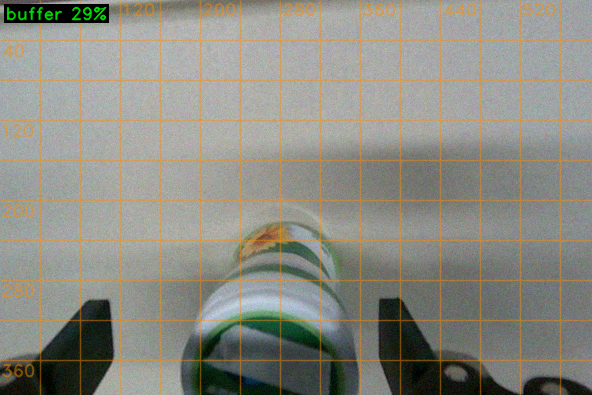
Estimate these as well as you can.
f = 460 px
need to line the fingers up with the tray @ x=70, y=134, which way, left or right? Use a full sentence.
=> Horizontally, the tray @ x=70, y=134 is offset from the gripper to the left.
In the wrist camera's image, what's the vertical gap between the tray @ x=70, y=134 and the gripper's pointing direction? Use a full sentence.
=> In the wrist camera image, the vertical offset of the tray @ x=70, y=134 from the gripper's pointing line is 5.1 centimetres up.
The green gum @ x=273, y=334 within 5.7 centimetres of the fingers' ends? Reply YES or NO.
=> YES
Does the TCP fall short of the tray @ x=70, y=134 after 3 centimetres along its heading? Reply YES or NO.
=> YES
